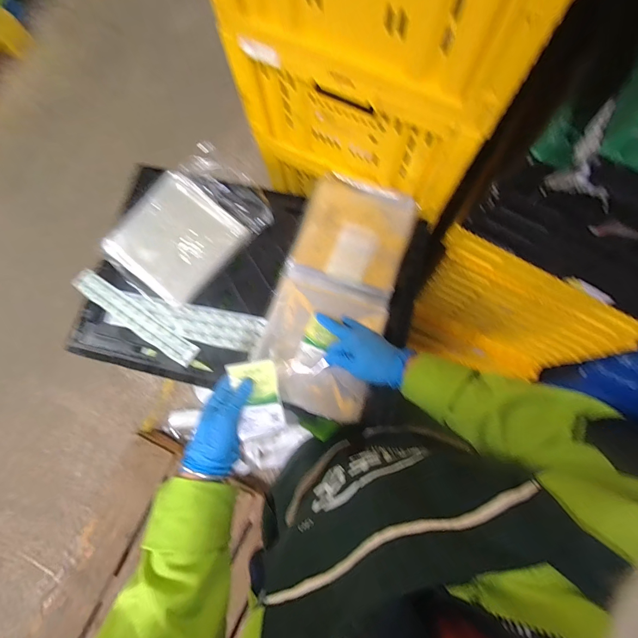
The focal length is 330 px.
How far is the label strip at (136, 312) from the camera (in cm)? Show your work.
Edges: (77, 276), (193, 361)
Real span ≈ 26.4 cm
Apparent span = √((193 − 77)² + (361 − 276)²) = 144 px
Depth = focal length × real span / apparent span = 330 × 26.4 / 144 = 60.5 cm
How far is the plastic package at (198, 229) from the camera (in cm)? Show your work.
Edges: (138, 289), (247, 186)
Real span ≈ 28.5 cm
Apparent span = √((247 − 138)² + (289 − 186)²) = 150 px
Depth = focal length × real span / apparent span = 330 × 28.5 / 150 = 62.7 cm
